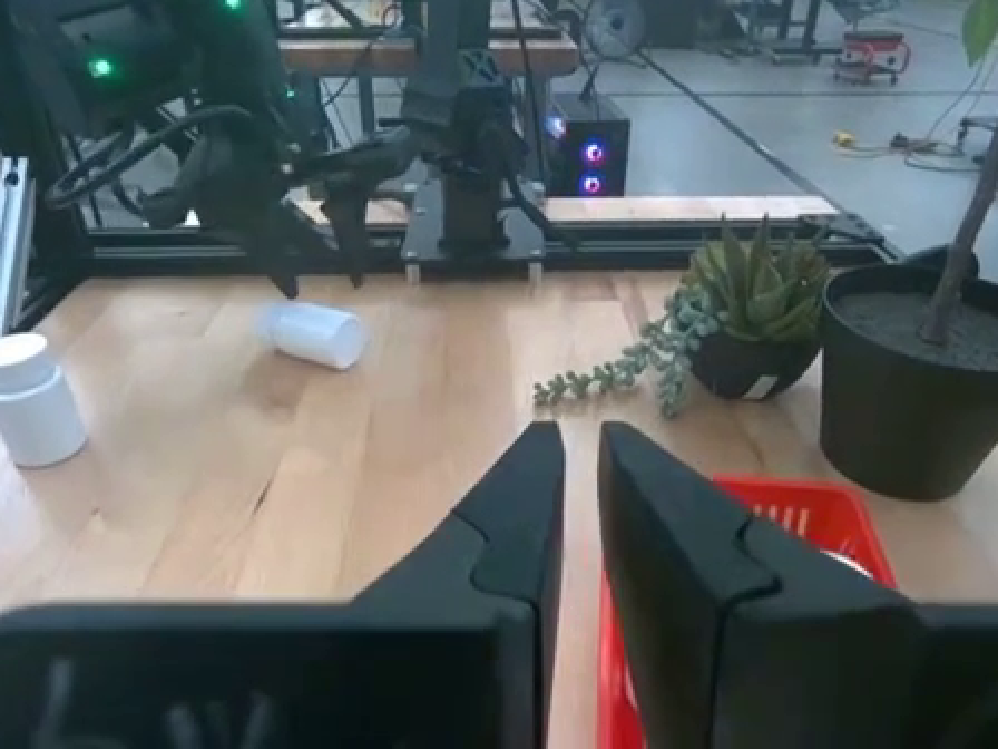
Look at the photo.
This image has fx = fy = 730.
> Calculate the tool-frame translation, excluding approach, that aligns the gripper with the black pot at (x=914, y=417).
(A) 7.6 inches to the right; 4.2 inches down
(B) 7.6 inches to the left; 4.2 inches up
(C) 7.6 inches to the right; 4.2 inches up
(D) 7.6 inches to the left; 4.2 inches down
A
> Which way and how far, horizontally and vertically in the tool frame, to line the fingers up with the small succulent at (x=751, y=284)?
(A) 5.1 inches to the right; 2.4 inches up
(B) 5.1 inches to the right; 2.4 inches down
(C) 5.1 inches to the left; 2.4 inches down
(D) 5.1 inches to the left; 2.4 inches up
B
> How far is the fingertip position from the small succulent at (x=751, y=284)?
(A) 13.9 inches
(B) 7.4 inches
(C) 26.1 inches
A
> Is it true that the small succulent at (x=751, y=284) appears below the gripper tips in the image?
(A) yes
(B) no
B
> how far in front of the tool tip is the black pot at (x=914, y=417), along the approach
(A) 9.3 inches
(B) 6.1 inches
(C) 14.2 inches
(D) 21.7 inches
A
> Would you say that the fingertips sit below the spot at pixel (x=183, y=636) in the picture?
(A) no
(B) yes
A
